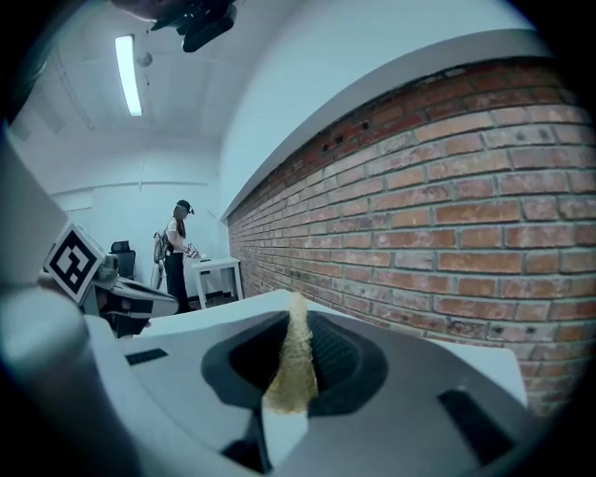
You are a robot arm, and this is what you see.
<question>How far is pixel [196, 229] from where the picture was taken? Say it as you would aloud.</question>
<answer>two hundred eight centimetres</answer>
<question>Measure pixel [209, 287] to the sponge near [292, 373], straight line. Say it as you would aloud.</question>
<answer>two hundred seventy-three centimetres</answer>
<question>Depth order question: does the sponge near [292, 373] come after pixel [301, 311] going away from the camera? Write 1 for yes and 0 for no.</question>
<answer>0</answer>
<question>Are the camera and pixel [332, 306] separated by more than 91 centimetres? Write 1 for yes and 0 for no.</question>
<answer>0</answer>
